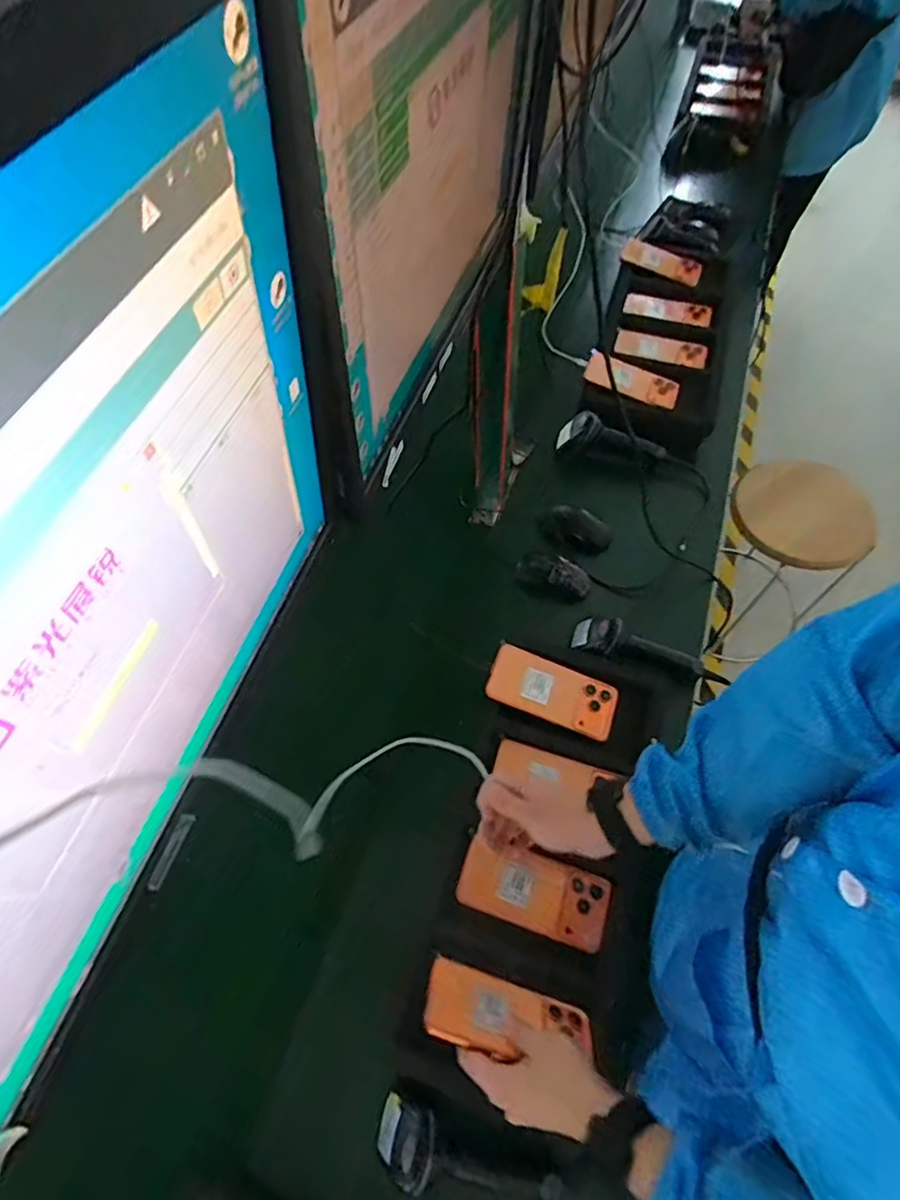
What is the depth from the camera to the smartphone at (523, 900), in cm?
64.0
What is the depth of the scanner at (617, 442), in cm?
95.3
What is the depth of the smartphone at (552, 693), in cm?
73.4
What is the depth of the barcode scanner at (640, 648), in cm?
77.7
